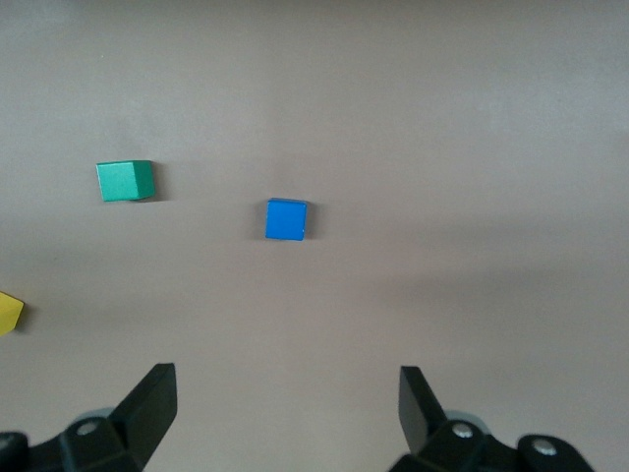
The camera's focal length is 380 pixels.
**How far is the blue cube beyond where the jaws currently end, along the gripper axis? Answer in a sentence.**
The blue cube is 33.5 cm ahead.

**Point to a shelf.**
I can't find the shelf in this picture.

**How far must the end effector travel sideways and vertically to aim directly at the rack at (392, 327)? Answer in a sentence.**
I can't see the rack here.

